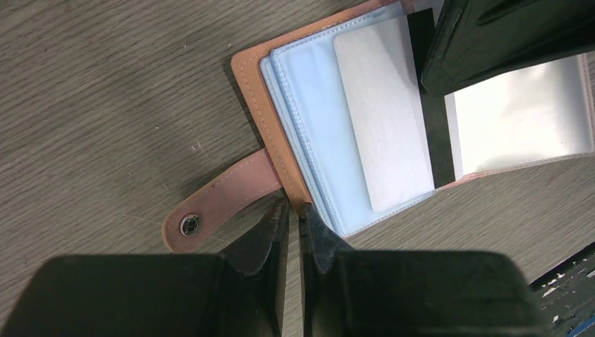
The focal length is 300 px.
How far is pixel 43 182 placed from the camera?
12.3 cm

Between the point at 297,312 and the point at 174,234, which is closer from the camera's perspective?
the point at 174,234

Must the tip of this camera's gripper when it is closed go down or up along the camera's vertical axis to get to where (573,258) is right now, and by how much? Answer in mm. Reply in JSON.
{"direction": "down", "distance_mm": 46}

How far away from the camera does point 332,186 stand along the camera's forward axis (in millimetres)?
145

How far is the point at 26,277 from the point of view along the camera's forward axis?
0.131 m

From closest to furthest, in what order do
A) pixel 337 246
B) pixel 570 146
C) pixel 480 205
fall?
pixel 337 246 < pixel 570 146 < pixel 480 205

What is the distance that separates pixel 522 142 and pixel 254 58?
135mm

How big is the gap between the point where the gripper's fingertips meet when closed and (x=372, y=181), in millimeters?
41

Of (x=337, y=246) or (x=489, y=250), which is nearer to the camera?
(x=337, y=246)

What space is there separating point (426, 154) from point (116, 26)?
0.478 ft

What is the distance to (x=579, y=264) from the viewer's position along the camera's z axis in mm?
219

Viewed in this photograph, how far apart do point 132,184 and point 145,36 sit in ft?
0.202

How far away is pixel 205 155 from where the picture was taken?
13.6 cm

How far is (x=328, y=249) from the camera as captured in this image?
84mm

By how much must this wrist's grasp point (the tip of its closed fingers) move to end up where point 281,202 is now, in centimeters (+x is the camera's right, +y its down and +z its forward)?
(-0.5, -0.3, -0.6)

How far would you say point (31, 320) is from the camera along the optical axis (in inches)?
1.17

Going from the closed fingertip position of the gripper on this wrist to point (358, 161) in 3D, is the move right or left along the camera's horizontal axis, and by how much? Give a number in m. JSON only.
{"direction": "right", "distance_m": 0.032}

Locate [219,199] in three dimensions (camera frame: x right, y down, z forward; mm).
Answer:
(-34, 13, 134)

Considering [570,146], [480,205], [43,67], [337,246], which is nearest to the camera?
[337,246]

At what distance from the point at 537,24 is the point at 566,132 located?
7.7 cm

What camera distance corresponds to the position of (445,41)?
0.358 feet

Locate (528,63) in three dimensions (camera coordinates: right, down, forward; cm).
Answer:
(8.1, -3.7, 10.5)

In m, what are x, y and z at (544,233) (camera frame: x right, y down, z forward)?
(0.167, 0.043, 0.203)

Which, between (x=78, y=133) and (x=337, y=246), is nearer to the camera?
(x=337, y=246)

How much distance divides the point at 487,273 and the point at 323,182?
11.1 centimetres

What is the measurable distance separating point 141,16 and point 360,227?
0.134 m

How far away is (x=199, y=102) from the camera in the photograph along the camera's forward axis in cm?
13.0
